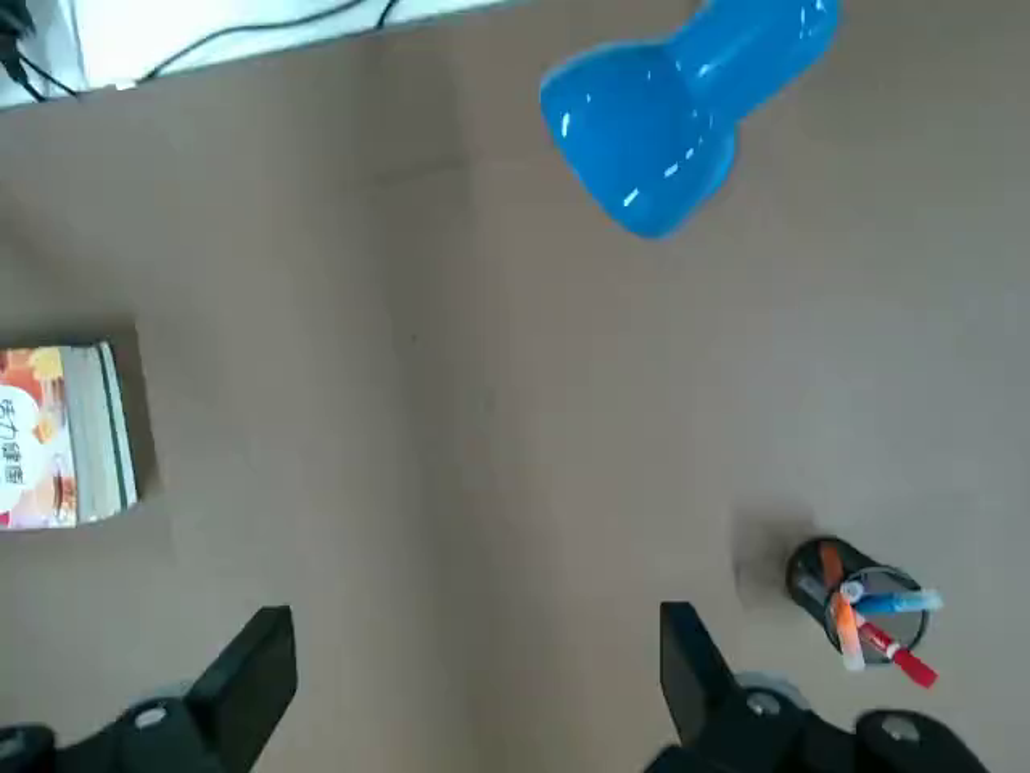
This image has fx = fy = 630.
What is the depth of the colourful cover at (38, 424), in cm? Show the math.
Physical size: about 17.1 cm
Edges: (38, 348), (38, 527)
Size in the image = 527 - 348 = 179 px
Distance = focal length * physical size / size in the image = 630 * 17.1 / 179 = 60.2 cm
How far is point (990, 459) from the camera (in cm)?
61.7
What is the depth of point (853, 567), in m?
0.57
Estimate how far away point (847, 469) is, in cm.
62.2
